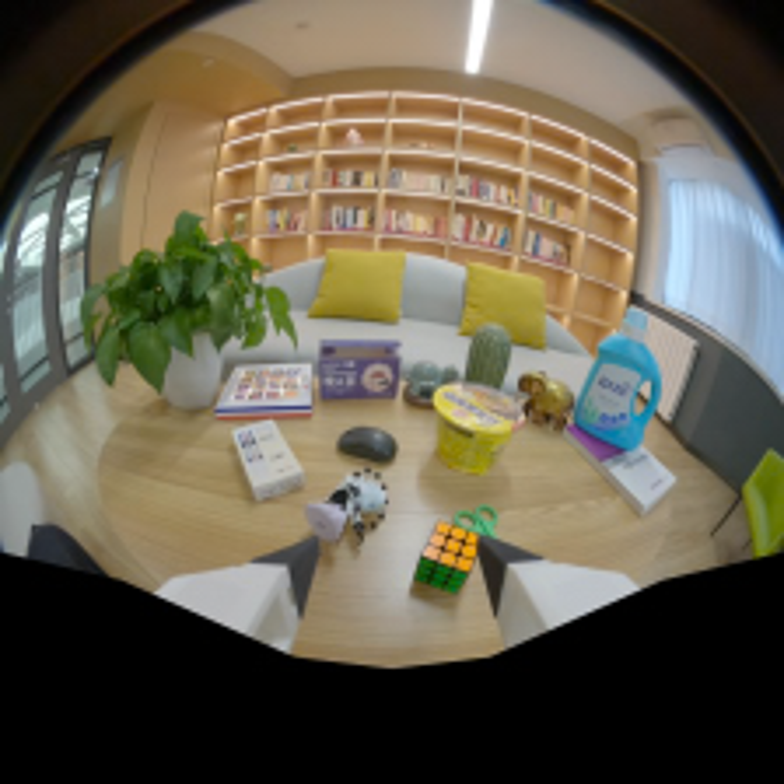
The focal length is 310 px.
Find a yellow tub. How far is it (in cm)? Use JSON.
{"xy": [477, 428], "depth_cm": 39.6}
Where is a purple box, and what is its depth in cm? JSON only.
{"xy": [358, 369], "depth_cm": 60.0}
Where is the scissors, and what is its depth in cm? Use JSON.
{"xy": [477, 519], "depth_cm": 36.9}
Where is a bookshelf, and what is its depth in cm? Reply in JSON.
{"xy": [421, 176], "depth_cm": 202.7}
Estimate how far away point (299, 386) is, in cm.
60.0
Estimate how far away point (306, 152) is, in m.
1.81
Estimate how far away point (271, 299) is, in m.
0.58
